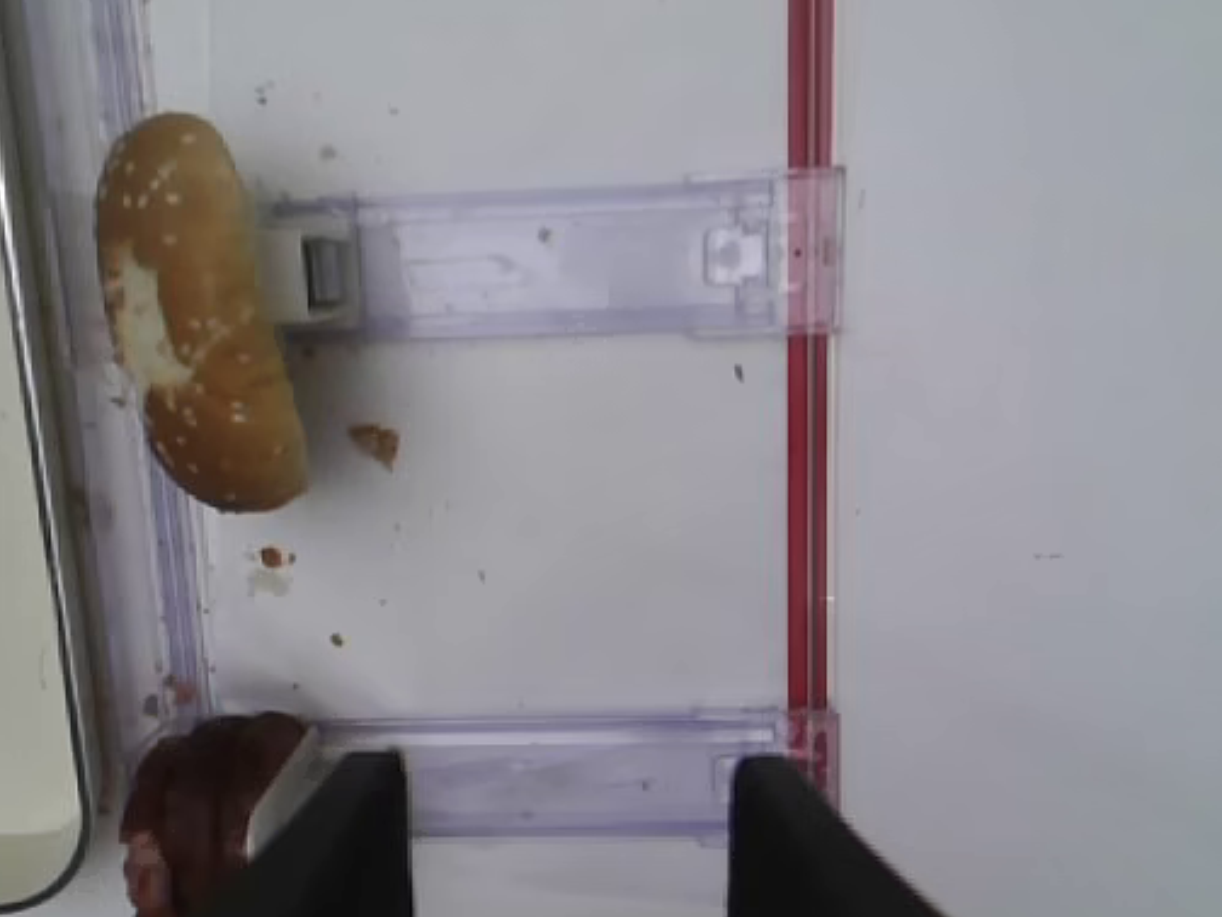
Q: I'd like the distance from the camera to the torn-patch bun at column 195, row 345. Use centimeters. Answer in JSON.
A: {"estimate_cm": 22.2}
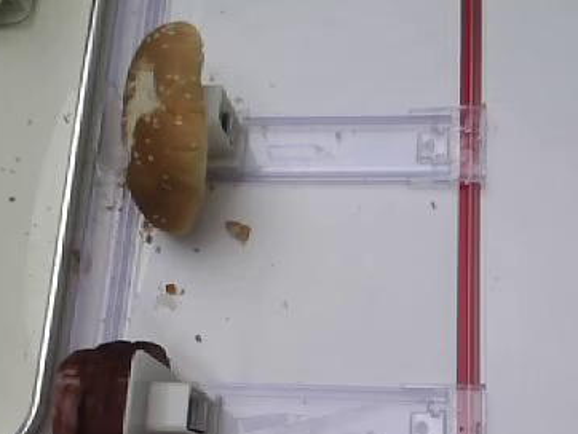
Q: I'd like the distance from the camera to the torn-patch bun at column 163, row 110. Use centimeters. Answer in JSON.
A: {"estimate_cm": 30.9}
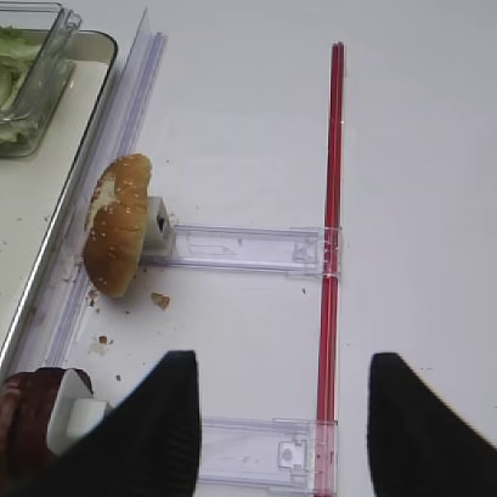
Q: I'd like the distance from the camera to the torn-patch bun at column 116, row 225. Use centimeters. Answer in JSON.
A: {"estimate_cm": 33.4}
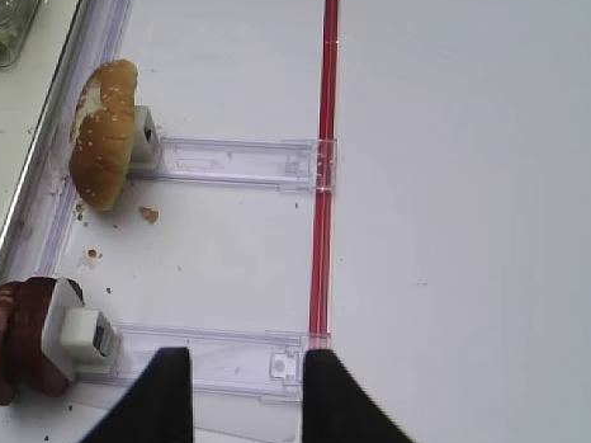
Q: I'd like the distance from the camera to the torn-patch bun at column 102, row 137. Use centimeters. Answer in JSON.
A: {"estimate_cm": 33.7}
